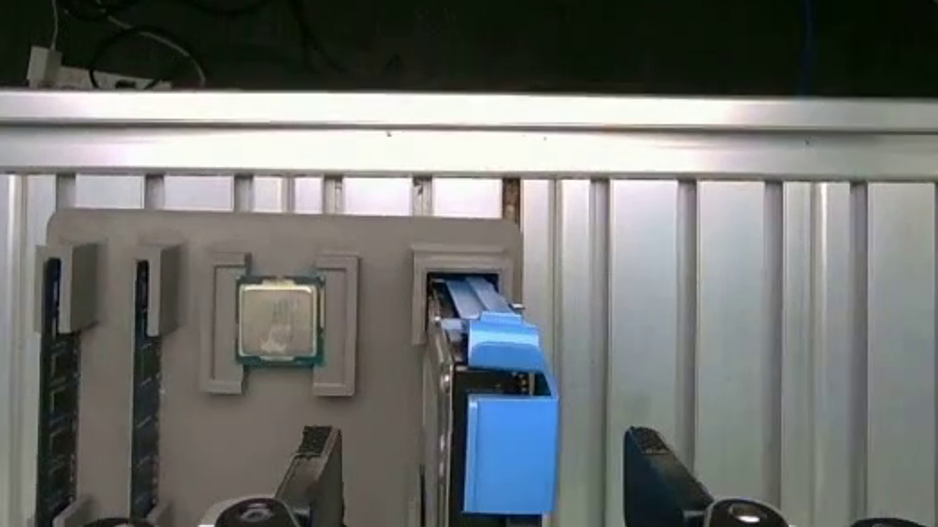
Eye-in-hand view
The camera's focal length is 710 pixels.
Planning a pinch grasp: is the processor chip narrower than the 2in finger gap? Format: JSON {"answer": true}
How long would a straight line from the grey fixture tray @ (380,276) to the disk @ (488,425) be, in inches? Format: JSON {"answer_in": 6.1}
Estimate the distance from the camera to the grey fixture tray. In inches, please. Format: JSON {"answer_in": 12.2}
